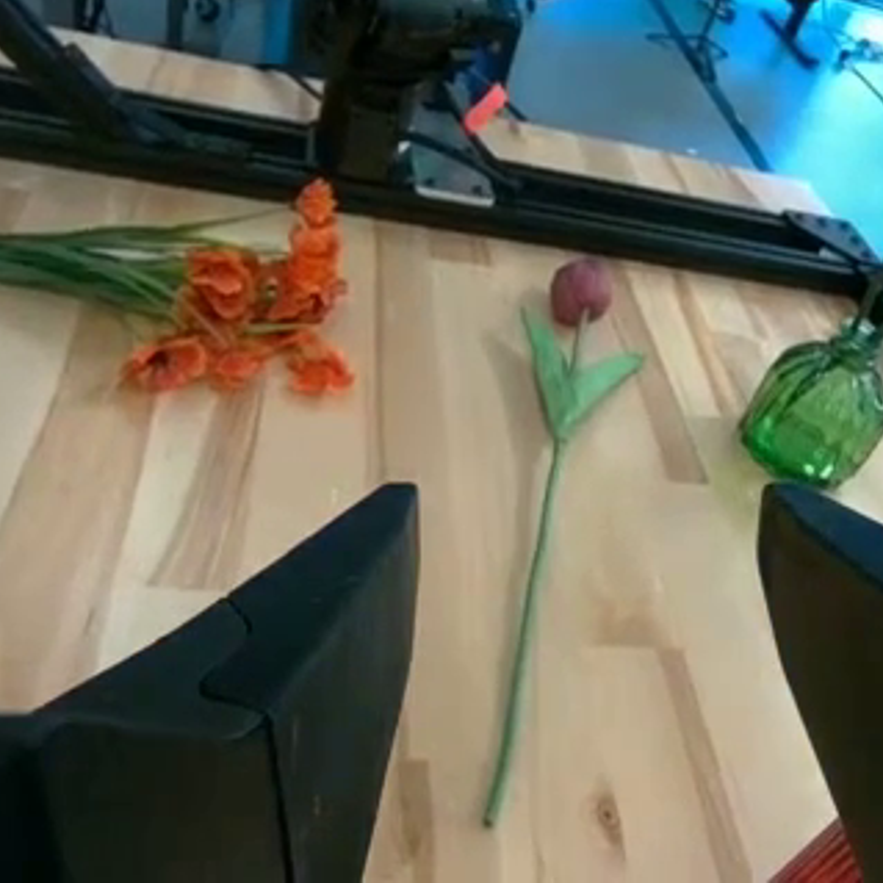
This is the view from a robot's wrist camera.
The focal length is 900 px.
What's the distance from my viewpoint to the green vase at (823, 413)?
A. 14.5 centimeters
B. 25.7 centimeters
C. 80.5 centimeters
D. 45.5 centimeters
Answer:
D. 45.5 centimeters
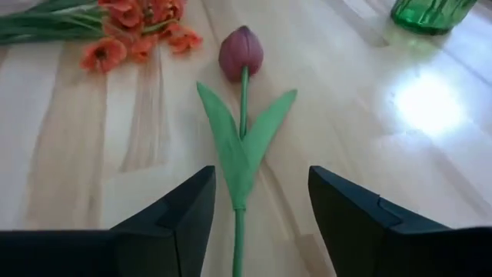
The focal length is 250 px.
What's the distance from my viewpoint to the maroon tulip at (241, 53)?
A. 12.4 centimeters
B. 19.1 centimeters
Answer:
B. 19.1 centimeters
